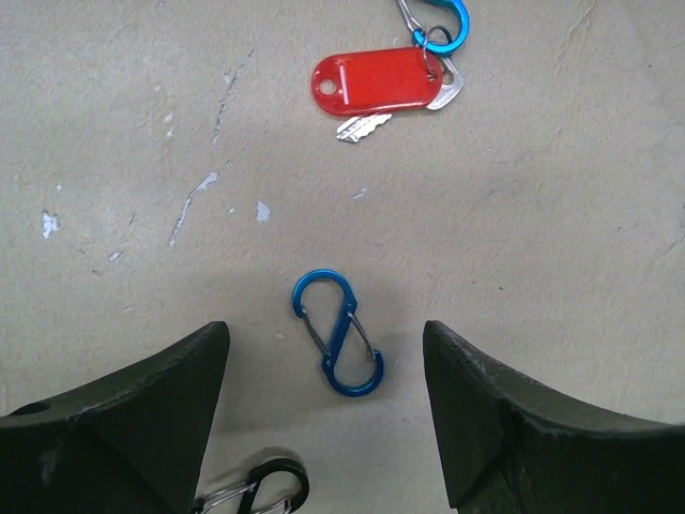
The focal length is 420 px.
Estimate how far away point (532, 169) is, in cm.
17.1
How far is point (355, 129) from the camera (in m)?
0.155
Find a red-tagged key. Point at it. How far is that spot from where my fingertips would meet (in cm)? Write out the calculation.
Where the fingertips would meet: at (324, 330), depth: about 14.8 cm
Red-tagged key: at (381, 80), depth: about 15.2 cm
Forward = object depth - fingertip depth = 15.2 - 14.8 = 0.4 cm
Right of the fingertips: about 2.0 cm
Down from the fingertips: about -9.1 cm
Straight-line distance = sqrt(forward^2 + right^2 + down^2) = sqrt(0.4^2 + 2.0^2 + (-9.1)^2) = 9.3 cm
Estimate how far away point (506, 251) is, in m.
0.171
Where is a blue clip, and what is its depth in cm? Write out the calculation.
Pixel: (332, 350)
Edge pixels: (309, 272), (368, 393)
Size in pixels = sqrt((368 - 309)^2 + (393 - 272)^2) = 135 px
True size: about 5.3 cm
Depth = focal length * true size / size in pixels = 420 * 5.3 / 135 = 16.5 cm
